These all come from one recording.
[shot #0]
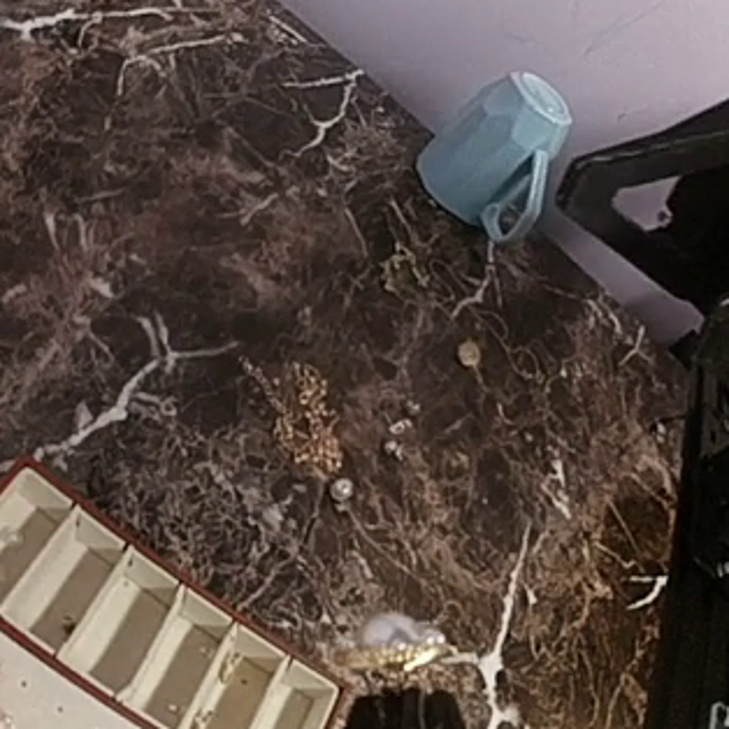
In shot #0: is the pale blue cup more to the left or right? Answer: right
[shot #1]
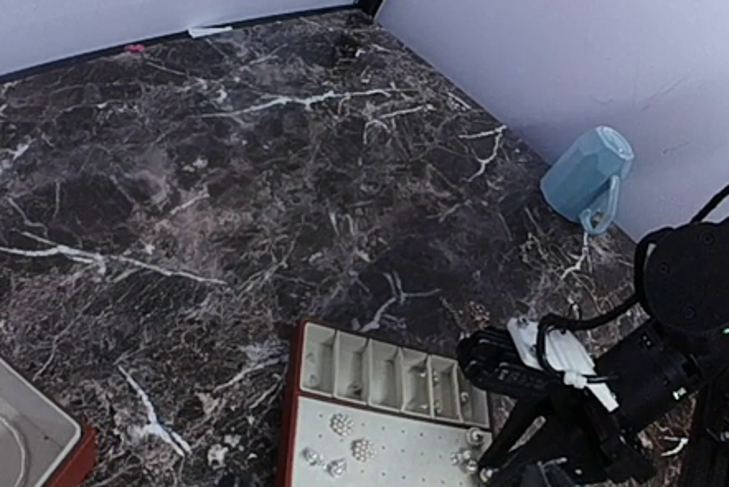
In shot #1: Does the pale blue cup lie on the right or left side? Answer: right
